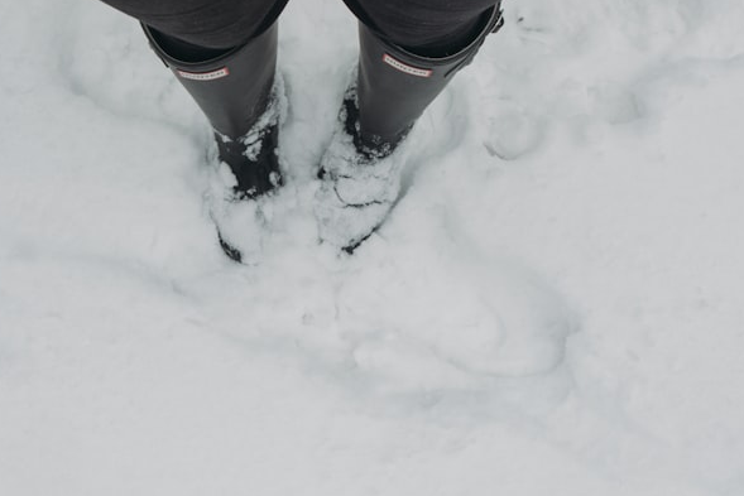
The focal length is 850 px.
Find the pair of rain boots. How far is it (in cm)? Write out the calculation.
Position in the image: (351, 147)
Opposite edges: (217, 157), (500, 25)
Span in the image = √((500 - 217)² + (157 - 25)²) = 312 px
Physical span ≈ 29.9 cm
Depth = focal length · physical span / span in the image = 850 · 29.9 / 312 = 81.5 cm
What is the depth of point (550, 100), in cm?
88.7
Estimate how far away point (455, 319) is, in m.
0.846
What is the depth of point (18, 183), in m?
0.870
